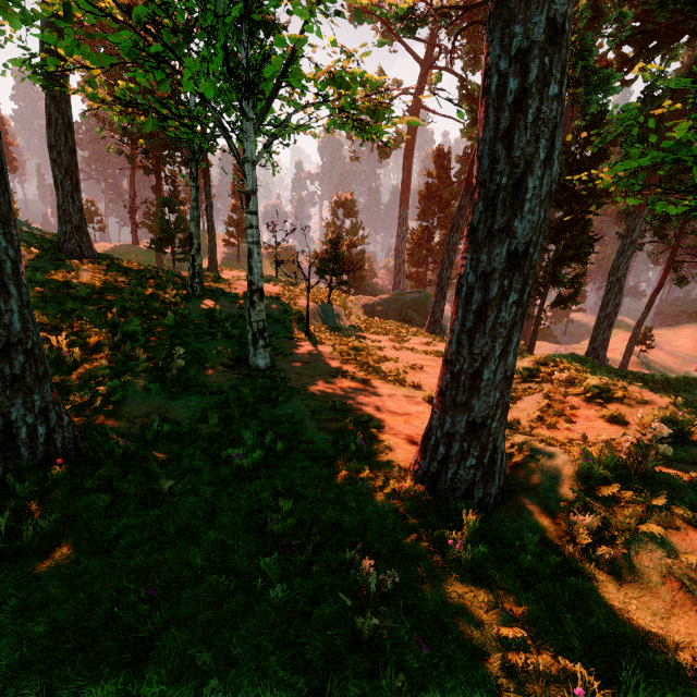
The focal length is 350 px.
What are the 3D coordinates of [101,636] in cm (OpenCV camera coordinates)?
(-215, 251, 304)

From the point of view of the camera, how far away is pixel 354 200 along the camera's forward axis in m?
47.6

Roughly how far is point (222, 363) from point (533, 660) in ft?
28.0

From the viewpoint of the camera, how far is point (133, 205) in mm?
49062

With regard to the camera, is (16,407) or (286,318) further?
(286,318)

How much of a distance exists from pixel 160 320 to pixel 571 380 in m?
11.3

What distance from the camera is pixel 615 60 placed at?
30.3 metres

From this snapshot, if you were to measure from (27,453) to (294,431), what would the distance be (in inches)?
145

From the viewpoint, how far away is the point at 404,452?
602 centimetres

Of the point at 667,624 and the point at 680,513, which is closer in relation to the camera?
the point at 667,624

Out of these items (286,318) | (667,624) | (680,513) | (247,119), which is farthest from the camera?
(286,318)

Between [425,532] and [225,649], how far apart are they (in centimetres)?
238

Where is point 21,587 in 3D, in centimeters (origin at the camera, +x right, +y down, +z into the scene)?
(-320, 234, 340)

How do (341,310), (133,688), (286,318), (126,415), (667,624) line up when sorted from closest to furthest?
(133,688), (667,624), (126,415), (286,318), (341,310)

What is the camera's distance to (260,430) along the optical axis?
645cm

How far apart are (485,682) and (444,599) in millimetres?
695

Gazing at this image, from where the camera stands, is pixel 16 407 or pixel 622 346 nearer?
pixel 16 407

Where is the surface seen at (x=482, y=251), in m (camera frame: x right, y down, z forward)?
(1.55, -1.12, 4.01)

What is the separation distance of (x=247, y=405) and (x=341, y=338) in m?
7.79

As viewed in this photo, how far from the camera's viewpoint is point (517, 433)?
6781 mm

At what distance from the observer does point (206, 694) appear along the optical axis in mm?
2742

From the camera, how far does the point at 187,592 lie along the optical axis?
3.48 meters

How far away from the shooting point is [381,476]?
5227mm
